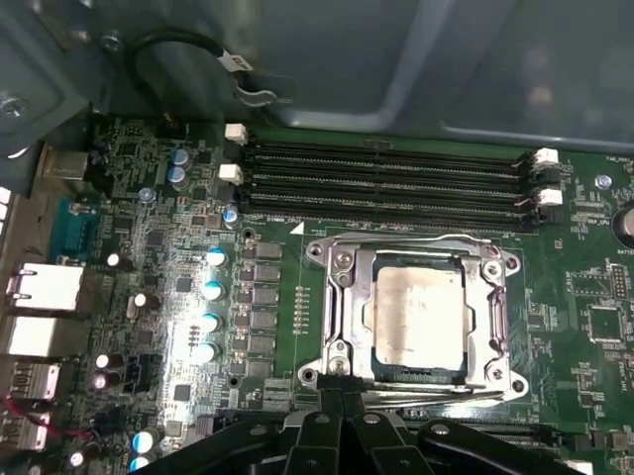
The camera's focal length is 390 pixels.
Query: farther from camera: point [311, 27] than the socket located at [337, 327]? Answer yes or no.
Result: No.
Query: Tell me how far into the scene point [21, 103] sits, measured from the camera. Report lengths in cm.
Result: About 12.4 cm.
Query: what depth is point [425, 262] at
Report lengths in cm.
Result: About 18.7 cm.
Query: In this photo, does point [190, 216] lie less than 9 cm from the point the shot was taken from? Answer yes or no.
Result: No.
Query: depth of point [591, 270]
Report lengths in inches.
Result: About 7.6 in.
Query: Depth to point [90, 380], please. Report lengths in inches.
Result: About 6.6 in.
